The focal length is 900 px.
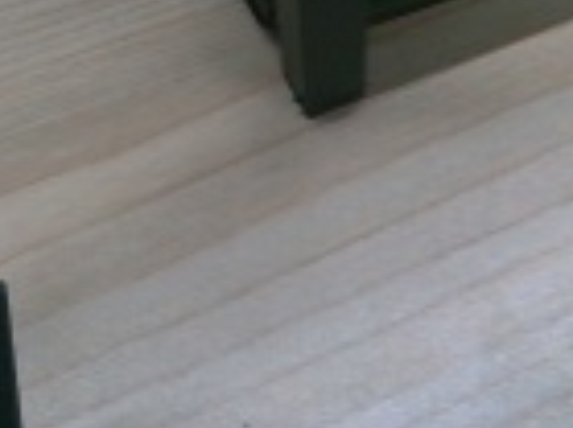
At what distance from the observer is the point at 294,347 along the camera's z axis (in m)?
0.103

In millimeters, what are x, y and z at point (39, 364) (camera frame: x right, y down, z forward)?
(-28, 17, 103)

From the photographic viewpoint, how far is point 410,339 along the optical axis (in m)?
0.103

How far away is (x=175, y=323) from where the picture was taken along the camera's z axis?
104 millimetres

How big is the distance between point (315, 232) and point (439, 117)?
0.077 feet

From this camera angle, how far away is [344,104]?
118 mm

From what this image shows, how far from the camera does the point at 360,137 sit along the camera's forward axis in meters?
0.116

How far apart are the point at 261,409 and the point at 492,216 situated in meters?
0.037

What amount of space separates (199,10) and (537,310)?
0.203ft

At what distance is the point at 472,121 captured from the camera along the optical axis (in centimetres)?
11.7

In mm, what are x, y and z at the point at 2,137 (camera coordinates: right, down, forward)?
(-37, -10, 118)

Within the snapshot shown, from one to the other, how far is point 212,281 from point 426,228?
27 mm

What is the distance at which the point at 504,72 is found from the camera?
0.396 ft

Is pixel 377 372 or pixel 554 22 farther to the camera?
pixel 554 22

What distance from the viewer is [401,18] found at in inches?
4.95

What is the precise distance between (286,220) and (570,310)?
36mm

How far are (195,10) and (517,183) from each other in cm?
5.0

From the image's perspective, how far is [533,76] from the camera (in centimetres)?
12.0

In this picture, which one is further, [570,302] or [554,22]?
[554,22]

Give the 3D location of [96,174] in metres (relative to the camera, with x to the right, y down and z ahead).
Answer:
(-0.024, -0.005, 0.114)
